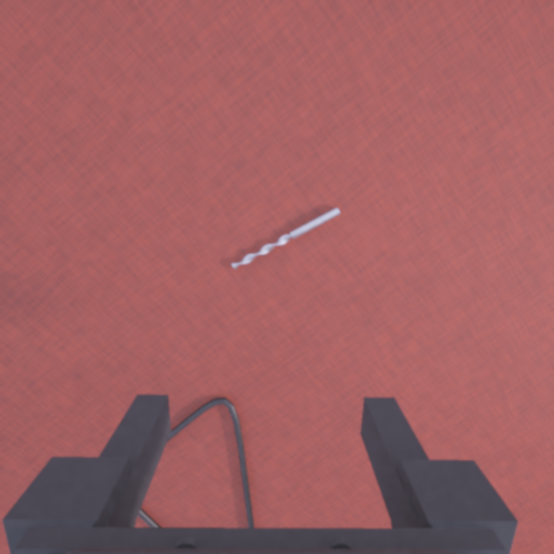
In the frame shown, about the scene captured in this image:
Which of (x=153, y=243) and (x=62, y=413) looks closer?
(x=153, y=243)

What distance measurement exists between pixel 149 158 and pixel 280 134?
6.7 cm

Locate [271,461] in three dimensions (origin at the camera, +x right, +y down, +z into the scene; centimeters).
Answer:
(-0.4, 12.1, 23.2)

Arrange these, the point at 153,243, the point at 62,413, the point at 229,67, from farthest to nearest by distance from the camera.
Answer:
1. the point at 62,413
2. the point at 153,243
3. the point at 229,67

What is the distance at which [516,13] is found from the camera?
168 millimetres

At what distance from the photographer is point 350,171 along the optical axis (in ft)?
0.605

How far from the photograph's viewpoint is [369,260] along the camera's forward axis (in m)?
0.198

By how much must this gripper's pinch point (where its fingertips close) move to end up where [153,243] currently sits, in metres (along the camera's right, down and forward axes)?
(-0.062, -0.073, 0.047)

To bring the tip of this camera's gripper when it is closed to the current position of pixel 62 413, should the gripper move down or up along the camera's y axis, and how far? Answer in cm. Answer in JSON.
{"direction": "down", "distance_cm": 2.8}

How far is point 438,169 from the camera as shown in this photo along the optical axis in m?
0.186

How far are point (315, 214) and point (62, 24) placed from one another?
14.6 cm

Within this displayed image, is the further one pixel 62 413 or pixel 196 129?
pixel 62 413

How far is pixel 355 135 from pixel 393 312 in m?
0.101

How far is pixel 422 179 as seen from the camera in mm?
187

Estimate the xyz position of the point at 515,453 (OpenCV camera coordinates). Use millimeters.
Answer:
(163, 120, 240)

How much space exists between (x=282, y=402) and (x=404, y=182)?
147 mm

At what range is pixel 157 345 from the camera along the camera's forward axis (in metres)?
0.205

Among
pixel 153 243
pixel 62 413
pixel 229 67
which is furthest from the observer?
pixel 62 413

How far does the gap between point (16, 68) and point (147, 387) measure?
6.93 inches

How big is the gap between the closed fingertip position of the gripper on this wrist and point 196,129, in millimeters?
137

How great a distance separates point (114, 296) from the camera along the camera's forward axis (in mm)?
196

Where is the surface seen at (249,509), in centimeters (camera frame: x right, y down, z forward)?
(-1.8, 15.6, 23.6)

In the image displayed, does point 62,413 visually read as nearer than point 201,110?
No

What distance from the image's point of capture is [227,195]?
0.605 ft

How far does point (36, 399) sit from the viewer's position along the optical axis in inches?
8.30

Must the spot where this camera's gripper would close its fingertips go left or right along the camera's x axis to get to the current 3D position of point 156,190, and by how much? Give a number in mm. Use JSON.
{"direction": "left", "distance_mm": 58}

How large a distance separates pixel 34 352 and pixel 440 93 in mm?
261
